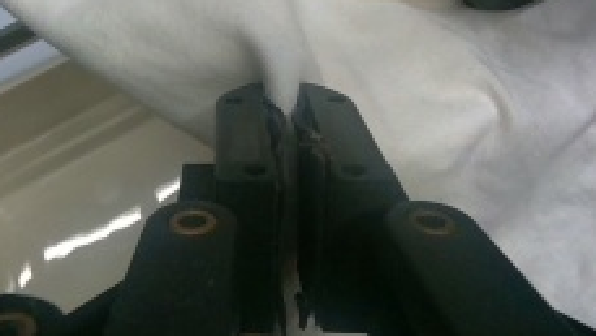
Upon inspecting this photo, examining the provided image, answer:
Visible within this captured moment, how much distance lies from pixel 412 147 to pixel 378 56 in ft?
0.07

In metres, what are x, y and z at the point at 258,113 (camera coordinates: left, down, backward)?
(0.007, -0.009, -0.097)

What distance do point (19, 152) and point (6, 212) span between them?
0.110 ft

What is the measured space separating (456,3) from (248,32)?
47mm

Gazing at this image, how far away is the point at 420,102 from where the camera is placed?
4.48 inches

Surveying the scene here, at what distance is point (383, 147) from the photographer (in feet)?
0.36

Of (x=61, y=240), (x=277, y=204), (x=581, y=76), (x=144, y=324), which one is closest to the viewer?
(x=144, y=324)

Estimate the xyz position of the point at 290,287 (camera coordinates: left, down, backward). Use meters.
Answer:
(0.002, 0.018, -0.091)

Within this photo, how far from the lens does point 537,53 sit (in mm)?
128

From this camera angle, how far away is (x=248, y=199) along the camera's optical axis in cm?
8.0

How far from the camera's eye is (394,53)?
118 mm

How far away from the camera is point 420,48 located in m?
0.12

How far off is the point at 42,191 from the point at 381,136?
0.767 ft

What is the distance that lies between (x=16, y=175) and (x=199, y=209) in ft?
0.84

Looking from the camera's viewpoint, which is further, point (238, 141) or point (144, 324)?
point (238, 141)

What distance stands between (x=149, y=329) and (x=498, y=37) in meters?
0.10

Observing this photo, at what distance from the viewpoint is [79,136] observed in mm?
301

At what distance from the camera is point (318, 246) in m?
0.08

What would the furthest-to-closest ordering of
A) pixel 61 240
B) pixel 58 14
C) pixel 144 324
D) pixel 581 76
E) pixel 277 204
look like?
1. pixel 61 240
2. pixel 581 76
3. pixel 58 14
4. pixel 277 204
5. pixel 144 324

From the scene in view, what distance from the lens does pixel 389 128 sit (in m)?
0.11

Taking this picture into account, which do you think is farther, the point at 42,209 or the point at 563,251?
the point at 42,209

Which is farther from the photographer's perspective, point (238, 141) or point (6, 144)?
point (6, 144)

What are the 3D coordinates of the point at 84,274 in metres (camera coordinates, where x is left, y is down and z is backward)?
(0.105, 0.052, -0.271)
